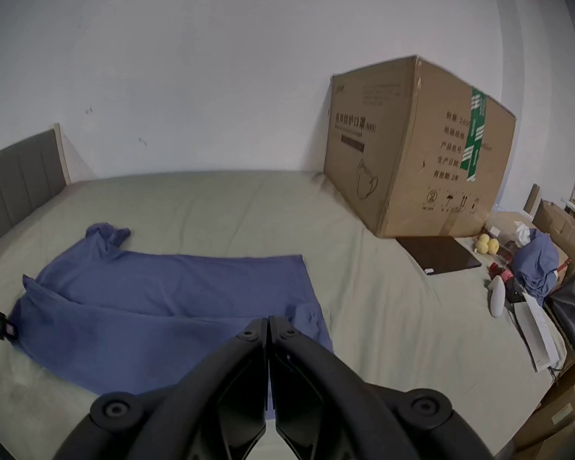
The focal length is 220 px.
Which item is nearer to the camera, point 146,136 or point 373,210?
point 373,210

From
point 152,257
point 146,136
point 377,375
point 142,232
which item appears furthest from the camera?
point 146,136

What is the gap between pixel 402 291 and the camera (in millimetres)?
410

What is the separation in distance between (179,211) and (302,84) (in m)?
0.77

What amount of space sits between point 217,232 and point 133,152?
795 millimetres

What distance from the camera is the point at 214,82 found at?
0.79 metres

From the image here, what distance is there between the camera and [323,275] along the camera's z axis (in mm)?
438

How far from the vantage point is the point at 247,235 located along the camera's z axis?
1.755 ft

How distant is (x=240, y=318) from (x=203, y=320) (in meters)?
0.06

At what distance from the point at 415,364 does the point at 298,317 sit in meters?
0.21

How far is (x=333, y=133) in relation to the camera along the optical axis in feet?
3.01

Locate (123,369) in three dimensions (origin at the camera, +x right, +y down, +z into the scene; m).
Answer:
(-0.232, 0.206, 0.211)

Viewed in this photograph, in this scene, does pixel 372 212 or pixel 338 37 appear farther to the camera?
pixel 338 37

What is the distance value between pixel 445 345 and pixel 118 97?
1.45 m

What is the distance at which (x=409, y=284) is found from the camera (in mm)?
428

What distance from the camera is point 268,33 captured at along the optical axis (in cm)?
69.8

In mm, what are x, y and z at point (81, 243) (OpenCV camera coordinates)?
(-567, 42, 421)

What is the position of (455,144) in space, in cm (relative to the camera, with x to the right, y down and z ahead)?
(46.1, -22.6, 45.1)

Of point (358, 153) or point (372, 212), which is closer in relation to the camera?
point (372, 212)

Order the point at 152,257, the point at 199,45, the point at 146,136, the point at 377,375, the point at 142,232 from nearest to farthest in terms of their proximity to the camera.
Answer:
the point at 377,375, the point at 152,257, the point at 142,232, the point at 199,45, the point at 146,136

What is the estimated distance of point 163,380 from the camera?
0.22 m

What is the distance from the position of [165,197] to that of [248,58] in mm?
700

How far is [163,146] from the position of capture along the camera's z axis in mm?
894
